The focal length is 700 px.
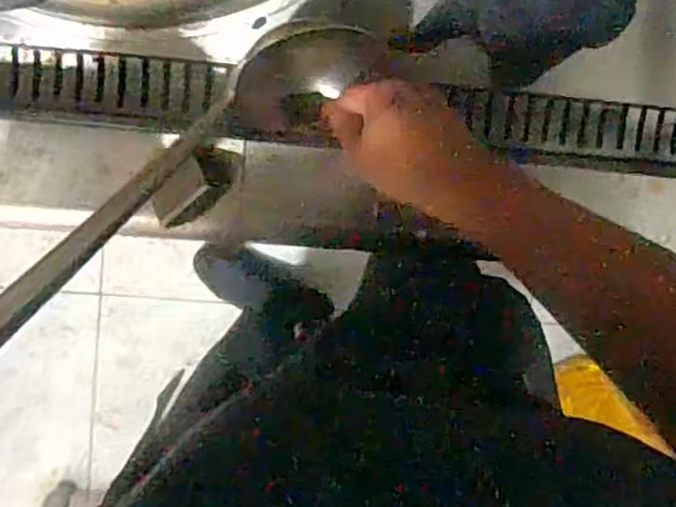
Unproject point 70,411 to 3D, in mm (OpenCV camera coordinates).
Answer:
(-463, 266, 1424)

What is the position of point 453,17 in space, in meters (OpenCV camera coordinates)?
(0.093, -0.189, 0.533)

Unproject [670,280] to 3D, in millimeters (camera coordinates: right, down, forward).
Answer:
(192, 15, 390)

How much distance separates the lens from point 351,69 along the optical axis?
54.7cm

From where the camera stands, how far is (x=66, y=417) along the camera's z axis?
1423mm

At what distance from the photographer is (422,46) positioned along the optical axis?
1.774 ft

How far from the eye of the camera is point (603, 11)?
51.0cm

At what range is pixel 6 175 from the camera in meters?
0.514

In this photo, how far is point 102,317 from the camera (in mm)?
1392

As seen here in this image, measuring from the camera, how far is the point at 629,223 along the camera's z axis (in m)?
0.521

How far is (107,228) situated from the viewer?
1.358 ft

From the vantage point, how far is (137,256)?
1.377m
